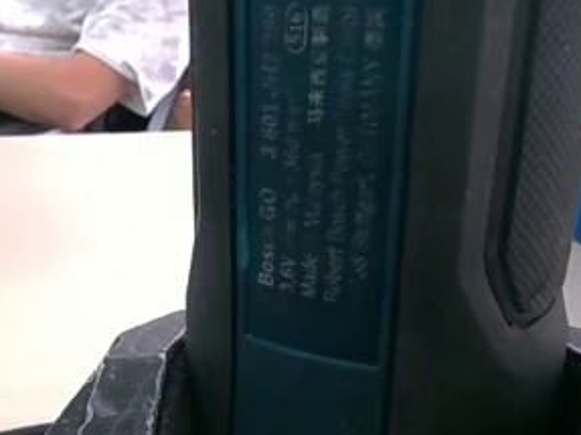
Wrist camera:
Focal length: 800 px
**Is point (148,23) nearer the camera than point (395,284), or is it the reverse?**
point (395,284)

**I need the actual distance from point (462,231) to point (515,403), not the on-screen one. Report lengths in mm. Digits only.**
18

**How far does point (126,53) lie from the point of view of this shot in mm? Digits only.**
1022

